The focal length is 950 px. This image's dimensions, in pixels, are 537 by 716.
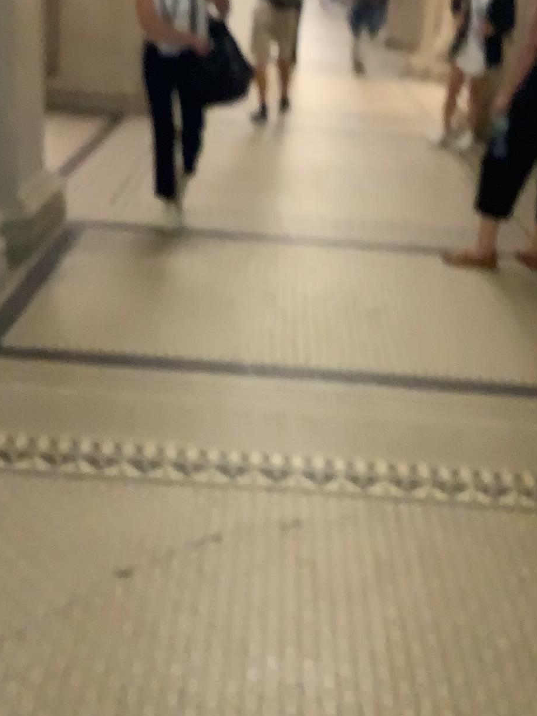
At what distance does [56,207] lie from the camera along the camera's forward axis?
4.58 meters

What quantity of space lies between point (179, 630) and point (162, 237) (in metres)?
2.88

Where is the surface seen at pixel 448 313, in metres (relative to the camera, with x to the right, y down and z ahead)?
(0.77, -0.19, 4.08)

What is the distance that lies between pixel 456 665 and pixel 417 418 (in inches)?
46.0

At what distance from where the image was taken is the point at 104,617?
7.19 ft

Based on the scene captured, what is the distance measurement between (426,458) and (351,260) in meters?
1.81

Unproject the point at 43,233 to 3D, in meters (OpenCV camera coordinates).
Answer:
(-1.05, -0.58, 4.44)

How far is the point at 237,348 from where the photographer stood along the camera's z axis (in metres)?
3.61

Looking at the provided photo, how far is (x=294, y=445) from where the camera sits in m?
2.98

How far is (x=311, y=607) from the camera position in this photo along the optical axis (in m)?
2.27

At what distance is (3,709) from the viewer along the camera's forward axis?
1.92 meters

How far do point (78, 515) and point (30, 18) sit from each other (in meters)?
2.66

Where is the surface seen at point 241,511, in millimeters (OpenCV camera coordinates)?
(-72, 410, 2626)

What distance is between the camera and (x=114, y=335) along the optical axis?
364 cm

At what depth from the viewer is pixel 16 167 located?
4268 mm

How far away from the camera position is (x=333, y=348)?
3.66 metres
